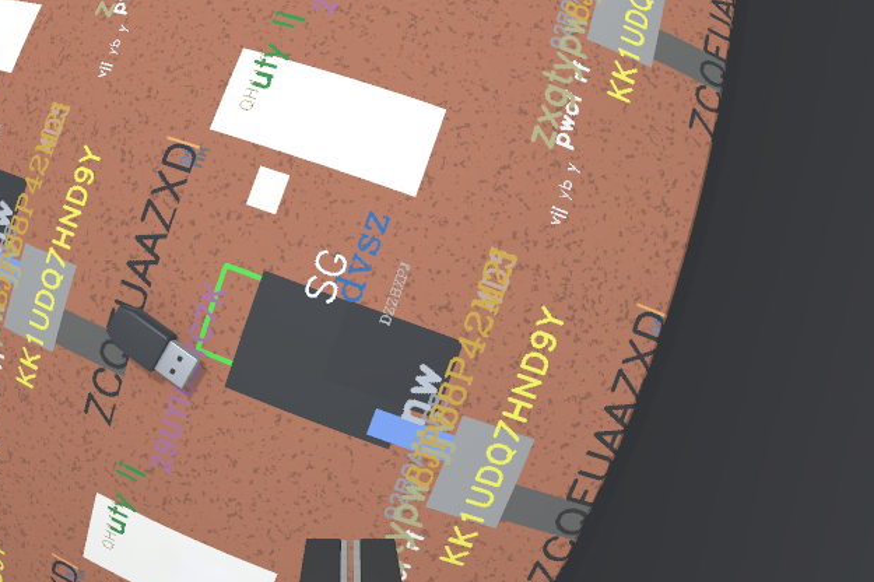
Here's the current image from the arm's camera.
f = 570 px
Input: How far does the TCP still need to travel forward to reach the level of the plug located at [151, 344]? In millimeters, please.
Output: 83 mm.
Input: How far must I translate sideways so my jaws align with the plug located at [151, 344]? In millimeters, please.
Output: 67 mm left.
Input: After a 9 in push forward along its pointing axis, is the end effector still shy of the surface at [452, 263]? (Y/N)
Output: N.
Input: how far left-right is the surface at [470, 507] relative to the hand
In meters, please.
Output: 0.041 m right.
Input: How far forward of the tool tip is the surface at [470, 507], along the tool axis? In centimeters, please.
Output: 6.4 cm.
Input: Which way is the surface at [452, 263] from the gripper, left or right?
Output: Right.
